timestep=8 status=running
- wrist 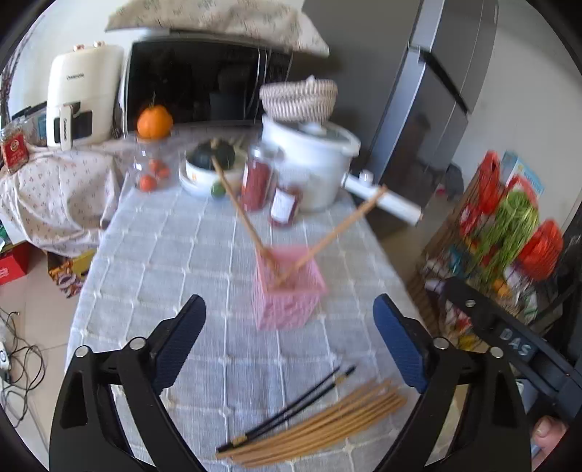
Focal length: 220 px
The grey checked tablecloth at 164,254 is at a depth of 13.5 inches.
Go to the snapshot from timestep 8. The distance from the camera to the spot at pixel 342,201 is 23.9 inches.
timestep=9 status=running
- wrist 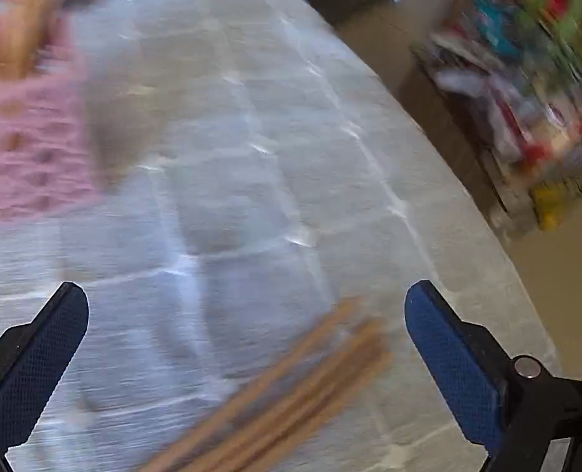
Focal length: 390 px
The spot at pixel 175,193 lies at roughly 9.0 inches from the camera.
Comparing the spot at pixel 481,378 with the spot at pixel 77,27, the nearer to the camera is the spot at pixel 481,378.
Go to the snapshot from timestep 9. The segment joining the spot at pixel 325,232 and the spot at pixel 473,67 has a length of 15.2 inches.
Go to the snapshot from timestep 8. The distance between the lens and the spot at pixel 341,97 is 24.6 inches.
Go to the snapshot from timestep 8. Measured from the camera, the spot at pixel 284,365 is 10.4 inches away.
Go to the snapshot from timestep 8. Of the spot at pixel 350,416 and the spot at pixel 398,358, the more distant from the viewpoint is the spot at pixel 350,416.
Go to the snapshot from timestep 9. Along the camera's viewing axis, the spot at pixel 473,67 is 17.9 inches out.
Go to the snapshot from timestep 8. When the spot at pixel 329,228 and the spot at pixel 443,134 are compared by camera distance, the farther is the spot at pixel 443,134.
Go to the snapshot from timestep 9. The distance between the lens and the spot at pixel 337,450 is 7.0 inches.
